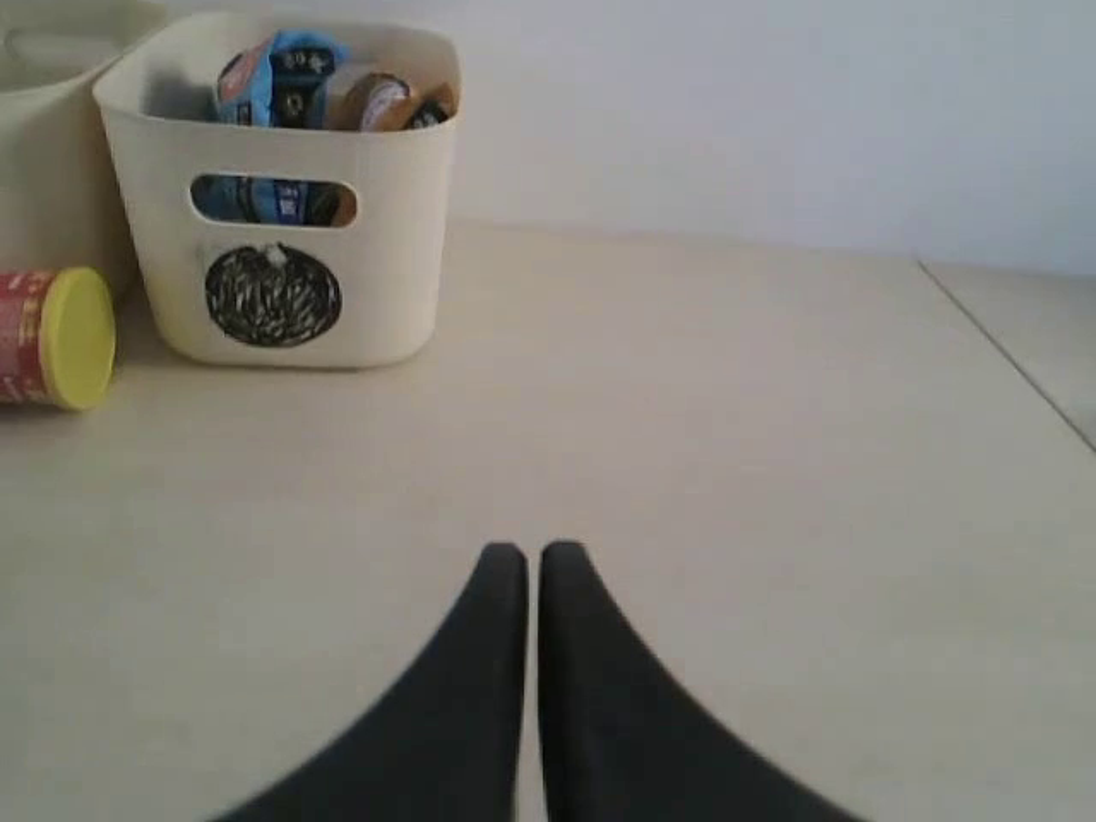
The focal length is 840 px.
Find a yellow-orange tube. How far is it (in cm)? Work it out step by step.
Location: (52, 336)
Opposite edges: (58, 271), (58, 406)
Size in the image = 406 - 271 = 135 px
Actual size ≈ 6.5 cm
Distance = focal length · actual size / size in the image = 840 · 6.5 / 135 = 40.4 cm
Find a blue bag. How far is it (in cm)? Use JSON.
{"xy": [283, 77], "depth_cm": 51.1}
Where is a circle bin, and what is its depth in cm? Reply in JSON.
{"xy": [283, 196], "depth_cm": 45.6}
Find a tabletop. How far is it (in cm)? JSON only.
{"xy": [1016, 355], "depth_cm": 58.7}
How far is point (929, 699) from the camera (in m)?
0.333
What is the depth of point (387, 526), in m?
0.383
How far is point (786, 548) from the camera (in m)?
0.397
